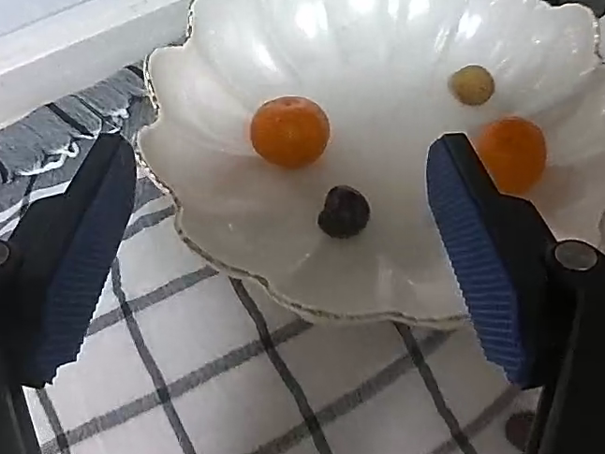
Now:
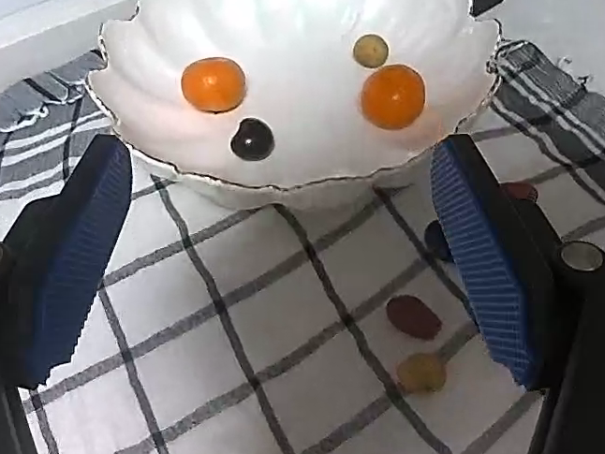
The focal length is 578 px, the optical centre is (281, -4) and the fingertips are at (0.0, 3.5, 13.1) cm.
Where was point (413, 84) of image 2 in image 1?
[530, 139]
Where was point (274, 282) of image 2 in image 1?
[375, 394]
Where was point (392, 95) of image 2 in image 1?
[504, 151]
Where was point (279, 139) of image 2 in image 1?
[374, 210]
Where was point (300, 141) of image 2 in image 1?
[395, 209]
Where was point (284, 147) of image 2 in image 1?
[379, 219]
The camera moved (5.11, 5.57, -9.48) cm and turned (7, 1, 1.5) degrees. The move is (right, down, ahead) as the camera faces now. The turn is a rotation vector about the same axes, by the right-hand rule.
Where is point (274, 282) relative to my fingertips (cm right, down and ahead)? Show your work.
Match in image 1: (375, 394)
Lens distortion: too large to triangulate
Depth by eye ≈ 30.0 cm
Right of the camera ≈ -0.4 cm
Down from the camera ≈ 16.3 cm
From the fingertips = (right, down, depth) − fingertips = (-0.4, 16.3, 30.0) − (0.0, 3.5, 13.1) = (-0.4, 12.8, 16.9) cm
Would the fingertips close on that exact spot? no
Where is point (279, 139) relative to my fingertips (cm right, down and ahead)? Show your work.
Match in image 1: (374, 210)
Lens distortion: noticeable, but triangulation still works here
Corrected for the turn = (374, 210) rotated by (-7, -1, -1.5) degrees = (375, 291)
Disparity in y = 291 − 139 = 152 px
Pixels from centre = 291 − (-4) = 295 px
Depth = (focal length × move down − pixels from centre × move ahead) ÷ disparity = (578 × 5.57 − 295 × (-9.48)) ÷ 152 = (3219.46 − (-2796.6)) ÷ 152 = 6016.06 ÷ 152 = 39.6 cm
Right of the camera ≈ -0.1 cm
Down from the camera ≈ 10.0 cm
From the fingertips = (right, down, depth) − fingertips = (-0.1, 10.0, 39.6) − (0.0, 3.5, 13.1) = (-0.1, 6.5, 26.5) cm
Would the fingertips close on that exact spot? no
